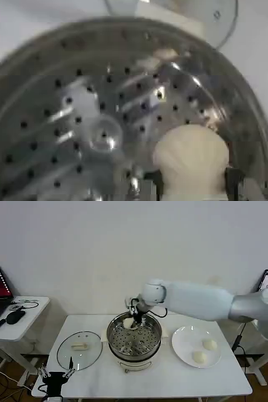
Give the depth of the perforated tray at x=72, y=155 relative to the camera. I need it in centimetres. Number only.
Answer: 29.3
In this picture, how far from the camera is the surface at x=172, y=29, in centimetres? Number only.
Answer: 26.8
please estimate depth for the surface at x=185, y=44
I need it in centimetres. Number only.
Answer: 27.6
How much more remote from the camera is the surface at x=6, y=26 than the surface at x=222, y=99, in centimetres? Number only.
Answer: 15.3
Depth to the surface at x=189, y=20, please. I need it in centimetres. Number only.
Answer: 29.9
